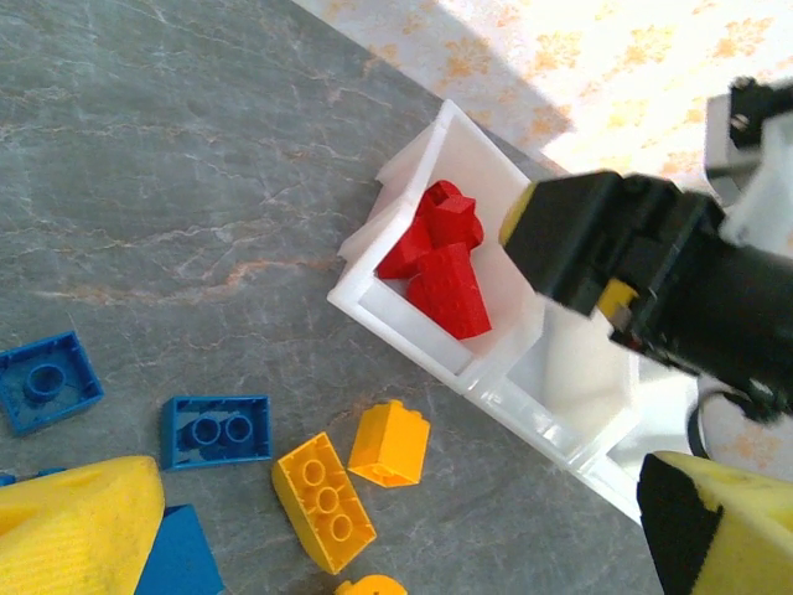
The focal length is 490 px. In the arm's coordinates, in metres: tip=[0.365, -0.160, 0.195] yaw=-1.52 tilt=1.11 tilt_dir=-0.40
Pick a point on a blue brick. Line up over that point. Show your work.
Blue brick: pixel (217, 430)
Going straight down, the gripper lands at: (137, 523)
Error right in the picture ≈ 0.022 m
Error up in the picture ≈ 0.040 m
Picture right, in the arm's axes = (cos(yaw), sin(yaw)) = (cos(-1.52), sin(-1.52)) = (0.051, -0.999)
Picture up, in the arm's axes = (-sin(yaw), cos(yaw)) = (0.999, 0.051)
Move = error right · picture right + error up · picture up = 0.022 · (0.051, -0.999) + 0.040 · (0.999, 0.051) = (0.041, -0.020) m
New position = tip + move = (0.365, -0.160) + (0.041, -0.020) = (0.406, -0.180) m
Length of the move = √(0.041² + (-0.020)²) = 0.046 m
Lined up before moving (within 0.02 m)? 0.046 ≥ 0.02, so no
